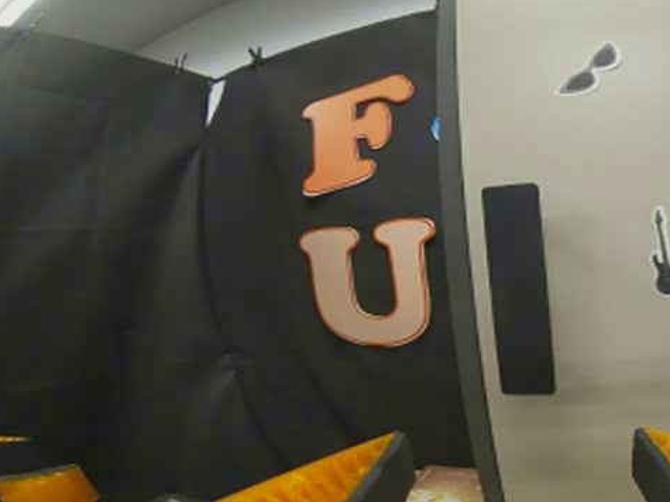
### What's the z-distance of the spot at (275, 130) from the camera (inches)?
Around 32.5 inches.

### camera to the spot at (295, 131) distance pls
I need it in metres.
Around 0.816 metres.

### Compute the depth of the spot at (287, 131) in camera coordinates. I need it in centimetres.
Around 82.0 centimetres.

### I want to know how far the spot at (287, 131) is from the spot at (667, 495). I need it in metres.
Around 0.847 metres.

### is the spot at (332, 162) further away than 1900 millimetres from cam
No.

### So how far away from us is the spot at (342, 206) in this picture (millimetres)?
Around 796 millimetres.

